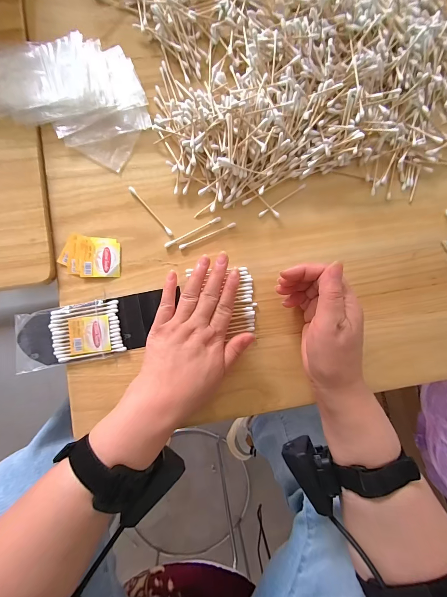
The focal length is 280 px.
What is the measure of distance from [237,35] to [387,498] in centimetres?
52.1

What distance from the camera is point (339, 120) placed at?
332 millimetres

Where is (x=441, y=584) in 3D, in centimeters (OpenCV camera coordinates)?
(18.3, 23.9, 23.6)

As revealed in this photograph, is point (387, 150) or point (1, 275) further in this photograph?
point (387, 150)

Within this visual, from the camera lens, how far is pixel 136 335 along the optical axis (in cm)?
31.9

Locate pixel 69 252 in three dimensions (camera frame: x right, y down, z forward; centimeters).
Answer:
(-17.3, -5.2, 31.6)

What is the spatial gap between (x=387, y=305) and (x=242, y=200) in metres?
0.23

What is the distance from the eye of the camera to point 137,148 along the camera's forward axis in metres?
0.33

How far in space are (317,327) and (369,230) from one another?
184 millimetres

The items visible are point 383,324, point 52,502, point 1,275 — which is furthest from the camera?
point 383,324

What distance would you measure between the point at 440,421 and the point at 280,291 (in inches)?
12.85

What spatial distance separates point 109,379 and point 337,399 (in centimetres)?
23.9

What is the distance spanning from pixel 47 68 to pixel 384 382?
526 mm

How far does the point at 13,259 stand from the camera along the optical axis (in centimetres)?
30.5

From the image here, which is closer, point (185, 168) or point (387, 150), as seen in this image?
point (185, 168)

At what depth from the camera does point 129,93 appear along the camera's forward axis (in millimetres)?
323

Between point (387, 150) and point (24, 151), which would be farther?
point (387, 150)

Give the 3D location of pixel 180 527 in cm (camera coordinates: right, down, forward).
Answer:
(-12.3, 65.7, 81.0)

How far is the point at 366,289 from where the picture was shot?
1.167 ft

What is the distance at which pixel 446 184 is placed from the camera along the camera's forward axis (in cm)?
37.5

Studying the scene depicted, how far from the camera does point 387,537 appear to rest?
0.25 m

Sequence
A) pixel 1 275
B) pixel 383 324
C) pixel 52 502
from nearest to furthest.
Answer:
pixel 52 502 < pixel 1 275 < pixel 383 324

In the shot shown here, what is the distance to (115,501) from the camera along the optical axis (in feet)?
0.75
